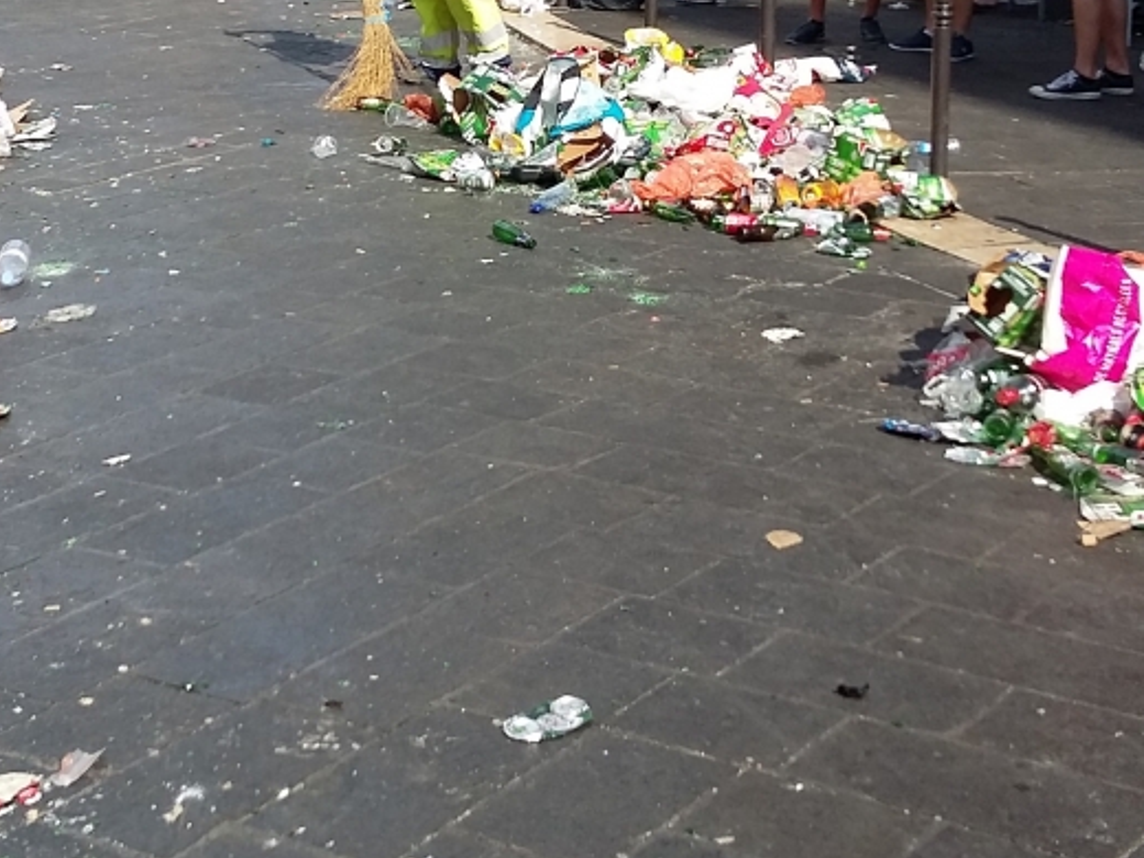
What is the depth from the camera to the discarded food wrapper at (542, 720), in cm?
390.8
